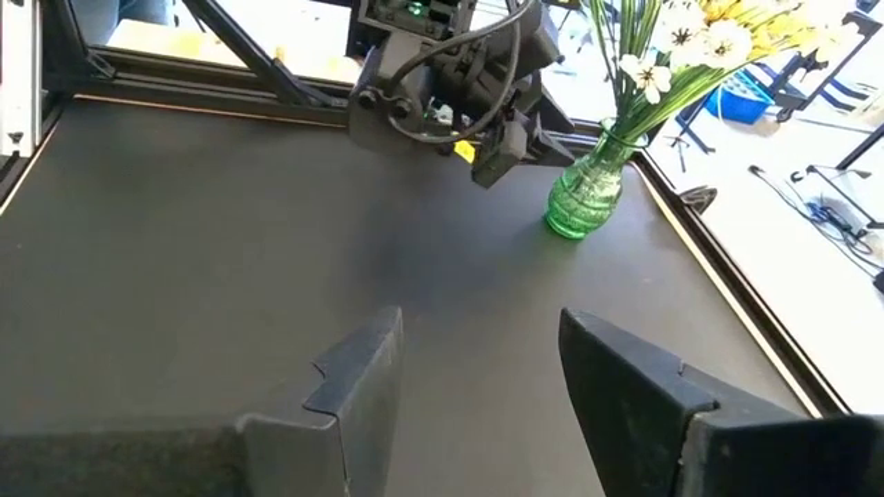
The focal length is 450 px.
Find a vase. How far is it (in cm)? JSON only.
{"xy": [584, 195], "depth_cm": 50.0}
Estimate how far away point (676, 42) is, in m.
0.363
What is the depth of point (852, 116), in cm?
432.2
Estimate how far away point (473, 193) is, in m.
0.540
